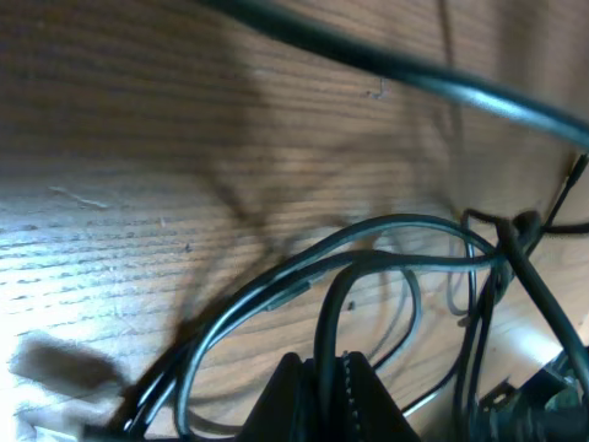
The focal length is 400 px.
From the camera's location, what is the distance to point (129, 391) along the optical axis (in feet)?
0.43

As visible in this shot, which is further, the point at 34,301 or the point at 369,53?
the point at 369,53

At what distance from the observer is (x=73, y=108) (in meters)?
0.09

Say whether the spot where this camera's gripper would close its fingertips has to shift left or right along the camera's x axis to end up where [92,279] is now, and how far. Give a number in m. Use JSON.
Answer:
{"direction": "left", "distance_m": 0.058}

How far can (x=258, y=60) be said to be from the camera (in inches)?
4.26

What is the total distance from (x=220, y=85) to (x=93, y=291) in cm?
6.4

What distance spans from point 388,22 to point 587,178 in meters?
0.32

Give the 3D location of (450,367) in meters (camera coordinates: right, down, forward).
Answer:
(0.131, 0.123, 0.325)

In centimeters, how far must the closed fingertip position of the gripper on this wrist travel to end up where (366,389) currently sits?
2.7

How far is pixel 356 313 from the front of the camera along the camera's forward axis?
196mm

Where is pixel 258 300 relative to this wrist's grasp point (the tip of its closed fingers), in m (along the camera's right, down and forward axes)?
(-0.017, -0.006, 0.048)

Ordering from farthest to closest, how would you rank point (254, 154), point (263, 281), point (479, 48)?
point (479, 48) > point (263, 281) > point (254, 154)

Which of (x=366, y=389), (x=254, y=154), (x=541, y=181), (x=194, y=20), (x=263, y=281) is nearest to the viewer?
(x=366, y=389)

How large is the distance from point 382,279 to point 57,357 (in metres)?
0.14

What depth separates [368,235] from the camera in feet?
0.56

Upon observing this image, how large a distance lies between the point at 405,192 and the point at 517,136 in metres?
0.10

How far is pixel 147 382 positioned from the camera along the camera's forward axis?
0.444ft

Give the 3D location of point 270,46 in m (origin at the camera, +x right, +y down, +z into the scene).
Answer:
(-0.006, -0.047, 0.108)

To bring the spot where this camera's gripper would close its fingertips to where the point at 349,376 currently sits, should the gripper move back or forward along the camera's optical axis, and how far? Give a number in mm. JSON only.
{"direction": "back", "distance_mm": 21}

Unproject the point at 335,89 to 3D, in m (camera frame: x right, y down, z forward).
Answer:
(0.013, -0.043, 0.128)

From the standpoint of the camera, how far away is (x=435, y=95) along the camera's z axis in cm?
16.0

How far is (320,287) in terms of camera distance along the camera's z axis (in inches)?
6.64

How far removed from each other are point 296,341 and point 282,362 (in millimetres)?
97

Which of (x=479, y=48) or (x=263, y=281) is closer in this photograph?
(x=263, y=281)

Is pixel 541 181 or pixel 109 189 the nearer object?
pixel 109 189

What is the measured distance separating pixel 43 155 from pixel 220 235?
0.172 feet

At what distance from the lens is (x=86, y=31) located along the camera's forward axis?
0.273 feet
